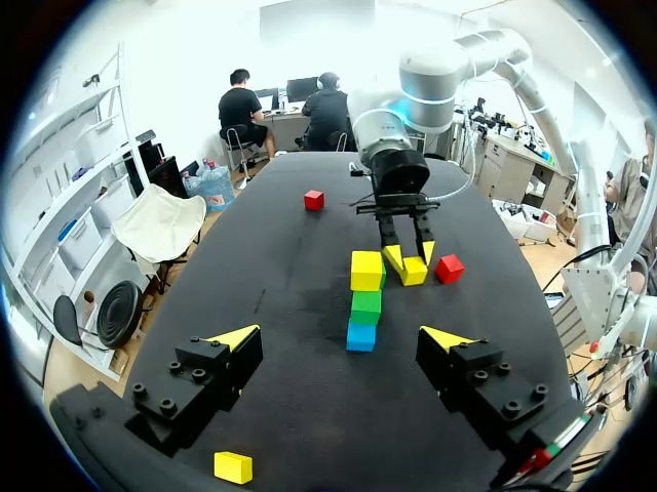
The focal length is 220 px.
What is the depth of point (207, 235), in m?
0.40
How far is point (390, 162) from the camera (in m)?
0.26
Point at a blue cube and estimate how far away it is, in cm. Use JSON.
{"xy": [361, 335], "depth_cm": 21.9}
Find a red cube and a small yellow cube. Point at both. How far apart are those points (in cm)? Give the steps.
Red cube: at (450, 269), depth ≈ 28.5 cm
Small yellow cube: at (414, 274), depth ≈ 28.7 cm
Gap across the image ≈ 5.8 cm
Depth gap = 28.7 - 28.5 = 0.2 cm
Straight-line distance = sqrt(gap across the image^2 + depth gap^2) = sqrt(5.8^2 + 0.2^2) = 5.8 cm
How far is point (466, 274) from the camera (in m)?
0.31
